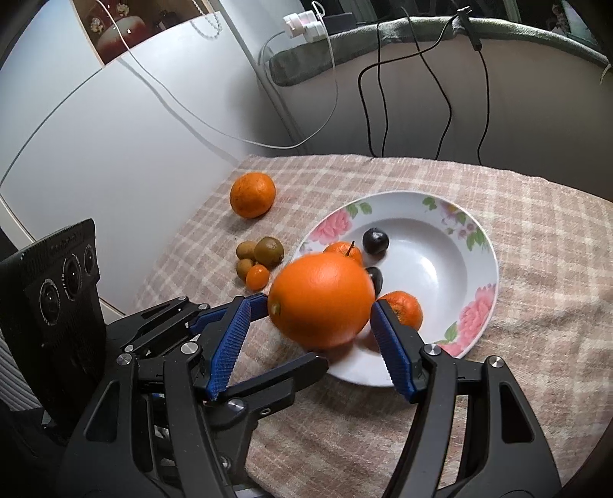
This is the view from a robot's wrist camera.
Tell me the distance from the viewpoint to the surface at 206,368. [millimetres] 67 millimetres
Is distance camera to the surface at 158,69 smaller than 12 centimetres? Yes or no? no
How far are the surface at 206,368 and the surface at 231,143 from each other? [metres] 0.528 metres
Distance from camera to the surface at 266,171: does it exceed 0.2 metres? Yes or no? yes
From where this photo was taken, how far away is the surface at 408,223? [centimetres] 21.2 centimetres
